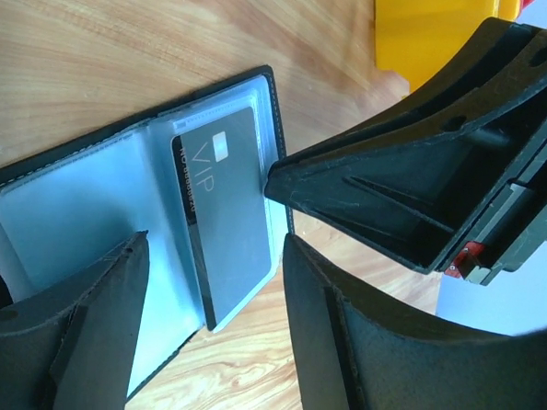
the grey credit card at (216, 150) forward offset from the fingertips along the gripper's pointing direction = 2.8 cm
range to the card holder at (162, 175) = 14.9 cm
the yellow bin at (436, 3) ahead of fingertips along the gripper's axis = 18.0 cm
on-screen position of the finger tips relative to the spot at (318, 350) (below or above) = above
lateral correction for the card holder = left
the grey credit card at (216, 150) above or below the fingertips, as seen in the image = above
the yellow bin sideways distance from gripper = 14.5 cm to the right
